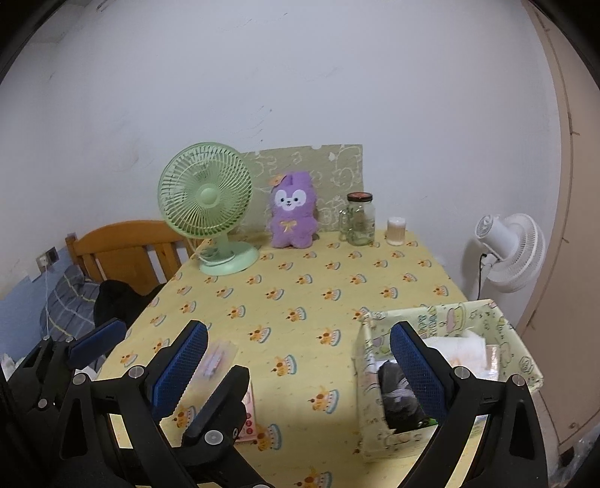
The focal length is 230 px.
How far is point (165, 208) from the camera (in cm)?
41.8
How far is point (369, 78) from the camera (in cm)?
50.6
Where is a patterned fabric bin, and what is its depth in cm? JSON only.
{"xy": [482, 315], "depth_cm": 23.6}
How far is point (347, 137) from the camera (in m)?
0.604
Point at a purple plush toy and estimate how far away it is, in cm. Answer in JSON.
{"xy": [294, 224], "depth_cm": 62.2}
